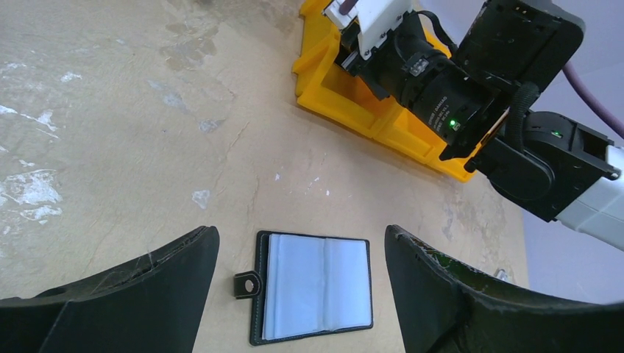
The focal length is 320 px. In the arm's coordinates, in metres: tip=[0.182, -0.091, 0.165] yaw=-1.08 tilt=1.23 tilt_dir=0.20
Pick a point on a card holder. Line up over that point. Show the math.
Card holder: at (252, 279)
Spot straight below the gripper: (190, 251)
Offset right in the picture ~ 0.042 m
Offset up in the picture ~ -0.023 m
Picture right, in the arm's axes = (cos(yaw), sin(yaw)) = (cos(-1.08), sin(-1.08)) = (0.471, -0.882)
Picture up, in the arm's axes = (-sin(yaw), cos(yaw)) = (0.882, 0.471)
Move = offset right * picture right + offset up * picture up = 0.042 * (0.471, -0.882) + (-0.023) * (0.882, 0.471) = (-0.001, -0.048) m
Goal = tip + move = (0.182, -0.091) + (-0.001, -0.048) = (0.181, -0.139) m
Distance to move = sqrt((-0.001)**2 + (-0.048)**2) = 0.048 m
Already lined up (within 0.02 m)? 0.048 >= 0.02, so no
